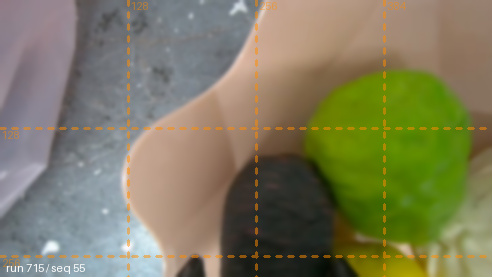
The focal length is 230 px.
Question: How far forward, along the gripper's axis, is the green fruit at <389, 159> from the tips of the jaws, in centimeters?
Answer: 1.5 cm

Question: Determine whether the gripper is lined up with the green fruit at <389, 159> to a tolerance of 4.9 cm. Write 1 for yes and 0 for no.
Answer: 0

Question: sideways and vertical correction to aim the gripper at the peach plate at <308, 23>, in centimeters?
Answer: Right: 1.8 cm, up: 8.5 cm

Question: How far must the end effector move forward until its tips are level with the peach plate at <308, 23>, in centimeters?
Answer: 4.3 cm

